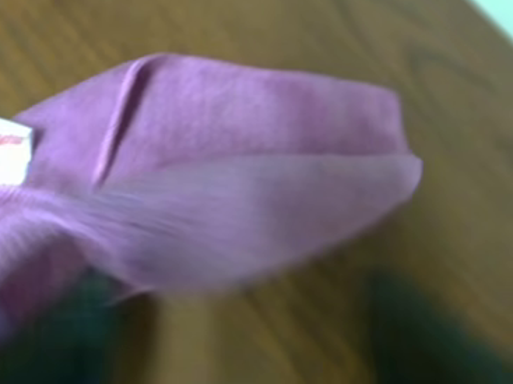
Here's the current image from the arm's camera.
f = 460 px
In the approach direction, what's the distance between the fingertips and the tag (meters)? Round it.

0.12 m.

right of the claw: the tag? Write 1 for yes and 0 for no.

0

